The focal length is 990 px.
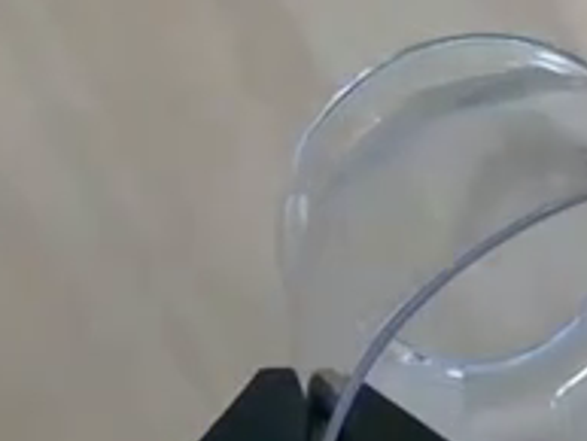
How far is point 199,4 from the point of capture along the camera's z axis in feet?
0.751

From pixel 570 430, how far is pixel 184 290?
9.4 cm

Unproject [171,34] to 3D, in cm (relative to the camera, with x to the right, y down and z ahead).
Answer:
(-2.8, -4.2, 22.5)

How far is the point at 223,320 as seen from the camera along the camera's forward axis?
0.720 ft

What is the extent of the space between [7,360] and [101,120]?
0.056 m

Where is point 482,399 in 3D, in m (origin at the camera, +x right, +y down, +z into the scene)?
(0.029, 0.028, 0.156)

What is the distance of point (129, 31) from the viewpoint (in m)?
0.221

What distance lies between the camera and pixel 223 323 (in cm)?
22.0

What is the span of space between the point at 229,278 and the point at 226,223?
12mm

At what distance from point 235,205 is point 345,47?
5.0 centimetres

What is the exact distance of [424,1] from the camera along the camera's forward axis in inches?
10.07

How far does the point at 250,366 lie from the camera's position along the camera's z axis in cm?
22.1

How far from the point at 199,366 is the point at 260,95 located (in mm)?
65

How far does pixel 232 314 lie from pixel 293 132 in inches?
1.81

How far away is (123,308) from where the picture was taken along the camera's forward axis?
0.211m

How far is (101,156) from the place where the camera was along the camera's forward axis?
0.702 ft

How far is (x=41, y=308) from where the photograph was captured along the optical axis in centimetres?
20.3

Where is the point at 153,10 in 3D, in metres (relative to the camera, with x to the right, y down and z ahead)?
(-0.032, -0.048, 0.224)
